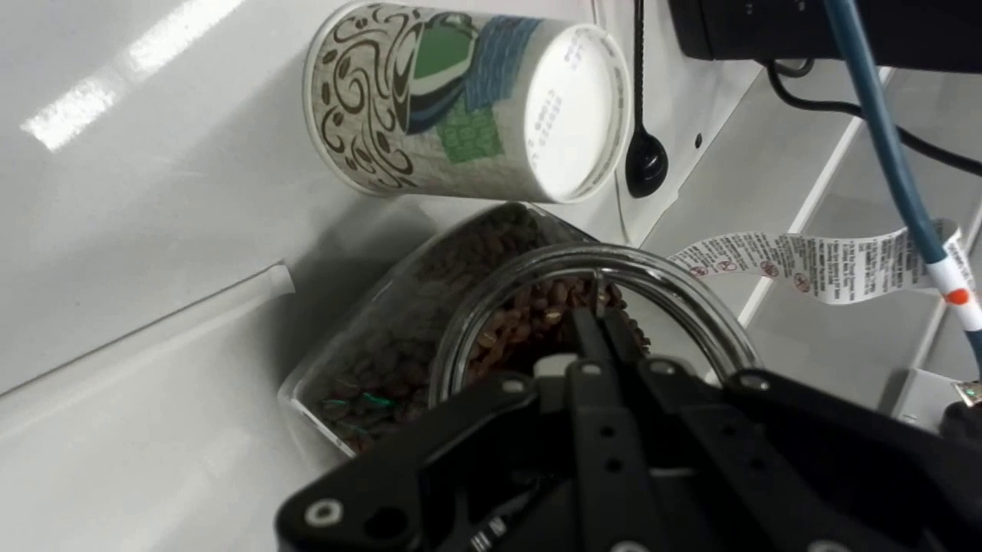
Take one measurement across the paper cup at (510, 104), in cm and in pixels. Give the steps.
Actual size ≈ 13.5 cm
Endpoints: (304, 94), (630, 110)
Size in the image = √((630 − 304)² + (110 − 94)²) = 326 px
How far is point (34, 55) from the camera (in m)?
0.175
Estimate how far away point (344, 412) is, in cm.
19.7
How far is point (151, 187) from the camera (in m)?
0.207
